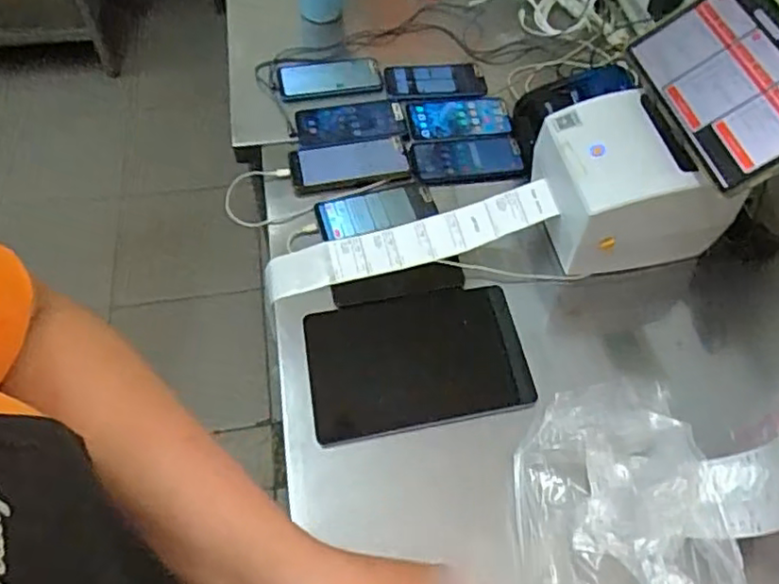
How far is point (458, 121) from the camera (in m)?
0.99
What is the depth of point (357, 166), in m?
0.92
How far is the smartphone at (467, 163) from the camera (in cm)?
95.8
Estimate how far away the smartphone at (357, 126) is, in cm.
97.2
